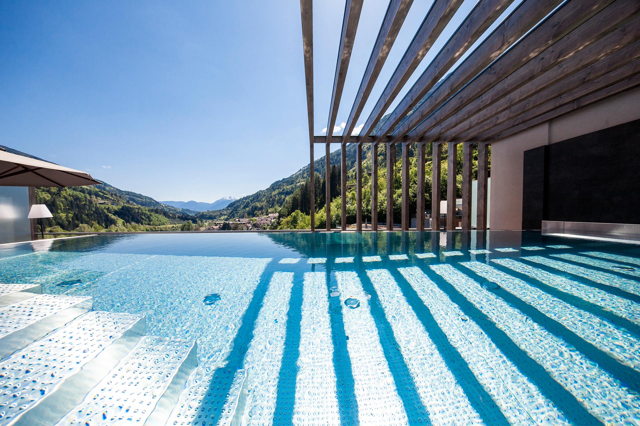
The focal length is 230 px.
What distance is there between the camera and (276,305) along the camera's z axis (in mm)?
2713

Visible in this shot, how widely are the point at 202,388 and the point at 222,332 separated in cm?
78

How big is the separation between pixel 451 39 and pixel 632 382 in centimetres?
464

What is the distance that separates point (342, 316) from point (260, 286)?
1491 millimetres

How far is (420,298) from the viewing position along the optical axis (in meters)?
2.79

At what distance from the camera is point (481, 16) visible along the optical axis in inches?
124

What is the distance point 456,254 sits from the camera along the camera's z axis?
500 cm

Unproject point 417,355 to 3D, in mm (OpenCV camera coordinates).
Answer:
(748, 1099, 1769)

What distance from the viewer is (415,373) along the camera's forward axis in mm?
1583

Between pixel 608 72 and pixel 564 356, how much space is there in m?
5.98

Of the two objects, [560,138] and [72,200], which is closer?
[560,138]

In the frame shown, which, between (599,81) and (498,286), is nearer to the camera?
(498,286)

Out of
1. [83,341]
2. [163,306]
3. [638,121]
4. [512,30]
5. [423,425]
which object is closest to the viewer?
[423,425]

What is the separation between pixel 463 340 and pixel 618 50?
561cm

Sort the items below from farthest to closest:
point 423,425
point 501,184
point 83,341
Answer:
point 501,184 → point 83,341 → point 423,425

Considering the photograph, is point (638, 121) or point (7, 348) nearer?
point (7, 348)

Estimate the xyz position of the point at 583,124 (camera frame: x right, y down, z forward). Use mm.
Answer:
(7930, -2667, 6926)

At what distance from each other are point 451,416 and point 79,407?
1.87 meters

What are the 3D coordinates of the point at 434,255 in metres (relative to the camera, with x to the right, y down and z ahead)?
(2.47, 0.92, 4.95)

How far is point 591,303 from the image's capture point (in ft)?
8.34

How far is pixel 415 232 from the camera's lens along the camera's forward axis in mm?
8625

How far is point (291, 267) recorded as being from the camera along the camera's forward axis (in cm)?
434

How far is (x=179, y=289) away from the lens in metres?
3.30
